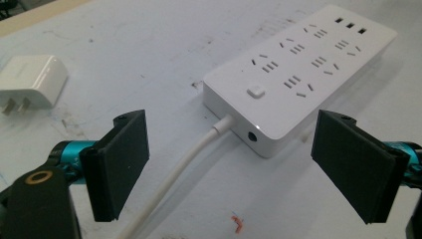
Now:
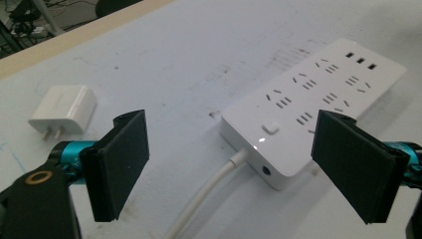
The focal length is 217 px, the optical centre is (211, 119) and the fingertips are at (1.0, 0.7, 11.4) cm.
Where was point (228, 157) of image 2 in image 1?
[211, 125]
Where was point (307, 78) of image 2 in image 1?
[294, 42]
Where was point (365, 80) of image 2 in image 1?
[355, 43]
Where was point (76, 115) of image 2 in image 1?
[43, 86]
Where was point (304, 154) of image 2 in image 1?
[292, 118]
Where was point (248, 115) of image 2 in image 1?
[232, 79]
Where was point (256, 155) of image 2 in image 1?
[241, 121]
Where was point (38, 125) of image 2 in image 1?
out of view
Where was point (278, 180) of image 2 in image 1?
[265, 147]
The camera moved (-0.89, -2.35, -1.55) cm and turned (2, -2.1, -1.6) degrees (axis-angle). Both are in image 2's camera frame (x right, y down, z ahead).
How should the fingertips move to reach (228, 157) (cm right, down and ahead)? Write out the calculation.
Same point in image 1: (211, 125)
Lens distortion: small
Corrected for the turn = (211, 125) rotated by (-2, 2.1, 1.6) degrees = (219, 133)
Disparity in y = 133 - 157 = -24 px
Pixels from centre = 133 - 119 = 14 px
Depth = (focal length * move down - pixels from centre * move ahead) / disparity = (217 * (-2.35) - 14 * (-1.55)) / (-24) = (-509.95 - (-21.7)) / (-24) = -488.25 / (-24) = 20.3 cm
Right of the camera = (x - centre x) * depth / focal length = (228 - 211) * 20.3 / 217 = 1.6 cm
Down from the camera = (y - centre y) * depth / focal length = (157 - 119) * 20.3 / 217 = 3.6 cm
From the fingertips = (right, down, depth) - fingertips = (1.6, 3.6, 20.3) - (1.0, 0.7, 11.4) = (0.6, 2.9, 8.9) cm
Would closing now pinch that exact spot? no
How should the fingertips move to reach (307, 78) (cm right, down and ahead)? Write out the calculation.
Same point in image 1: (294, 42)
Lens distortion: small
Corrected for the turn = (294, 42) rotated by (-2, 2.1, 1.6) degrees = (304, 52)
Disparity in y = 52 - 78 = -26 px
Pixels from centre = 52 - 119 = -67 px
Depth = (focal length * move down - pixels from centre * move ahead) / disparity = (217 * (-2.35) - (-67) * (-1.55)) / (-26) = (-509.95 - 103.85) / (-26) = -613.8 / (-26) = 23.6 cm
Right of the camera = (x - centre x) * depth / focal length = (307 - 211) * 23.6 / 217 = 10.4 cm
Down from the camera = (y - centre y) * depth / focal length = (78 - 119) * 23.6 / 217 = -4.5 cm
From the fingertips = (right, down, depth) - fingertips = (10.4, -4.5, 23.6) - (1.0, 0.7, 11.4) = (9.4, -5.2, 12.2) cm
Would closing now pinch that exact spot? no
